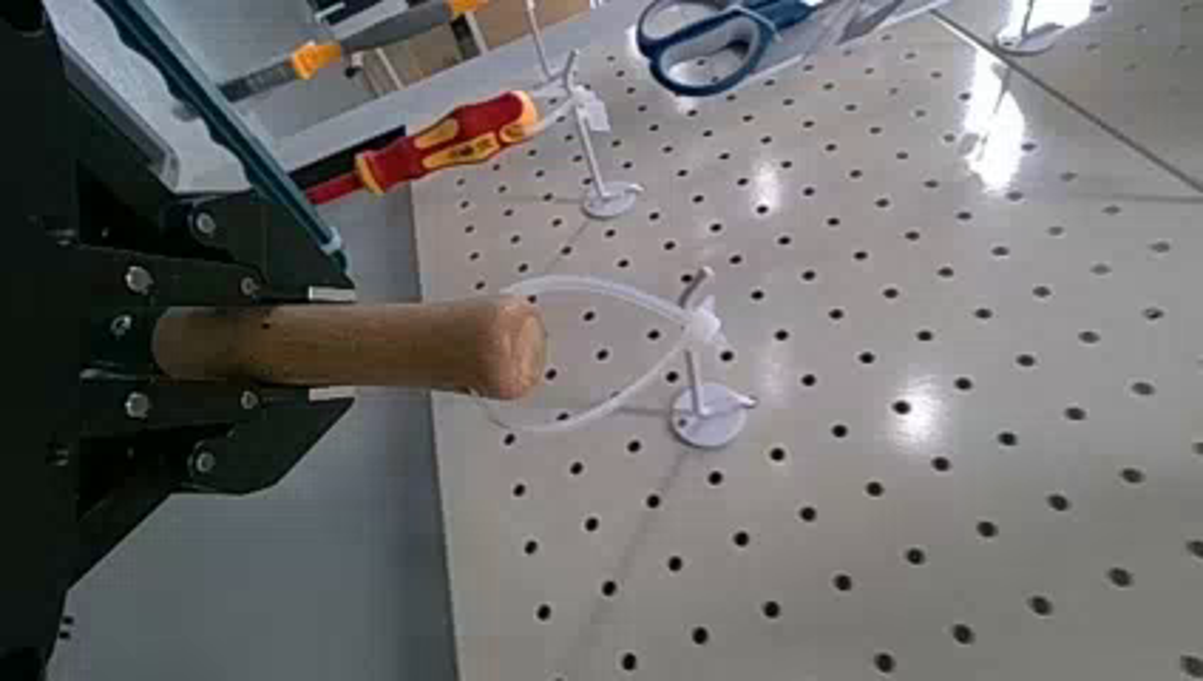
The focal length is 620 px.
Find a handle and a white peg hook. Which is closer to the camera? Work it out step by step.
Handle: at (356, 347), depth ≈ 10.7 cm
White peg hook: at (702, 412), depth ≈ 28.3 cm
Depths: 10.7 < 28.3
Closer to the camera: handle
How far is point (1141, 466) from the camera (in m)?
0.23
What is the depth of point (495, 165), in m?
0.46
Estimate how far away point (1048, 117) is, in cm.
34.7
